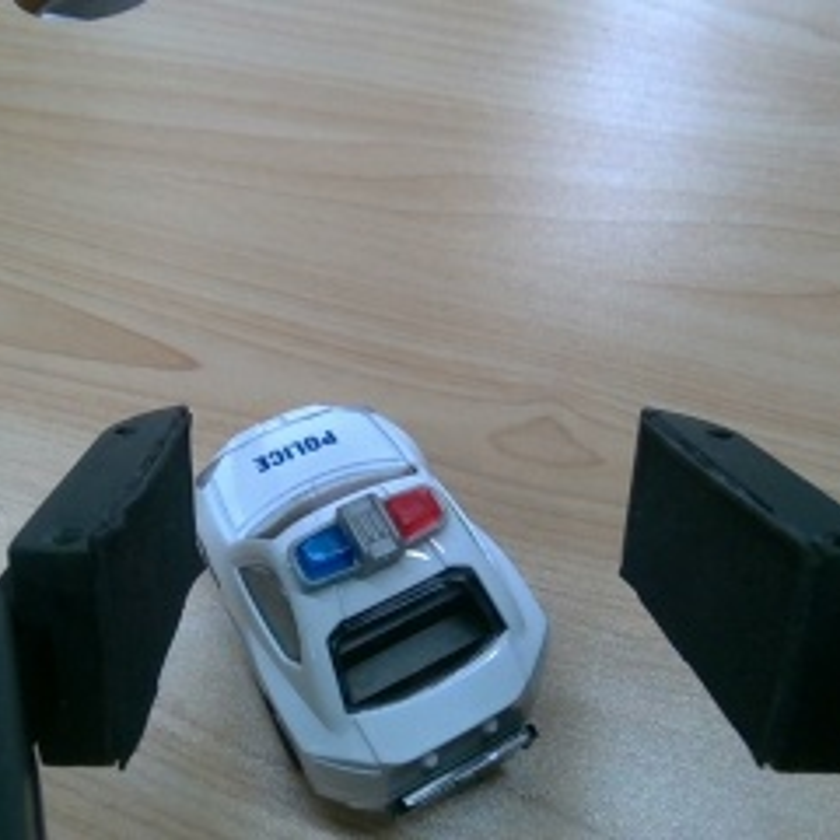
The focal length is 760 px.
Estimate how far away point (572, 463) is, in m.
0.147
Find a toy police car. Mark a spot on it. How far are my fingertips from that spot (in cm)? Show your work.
Where the fingertips would meet: at (405, 463), depth ≈ 11.2 cm
Toy police car: at (365, 607), depth ≈ 9.8 cm
Forward = object depth − fingertip depth = 9.8 − 11.2 = -1.4 cm
Right of the fingertips ≈ -0.6 cm
Down from the fingertips ≈ 1.8 cm
Distance = √(forward² + right² + down²) = √((-1.4)² + (-0.6)² + 1.8²) = 2.4 cm
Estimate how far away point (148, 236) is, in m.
0.181
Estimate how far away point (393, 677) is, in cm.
10.0
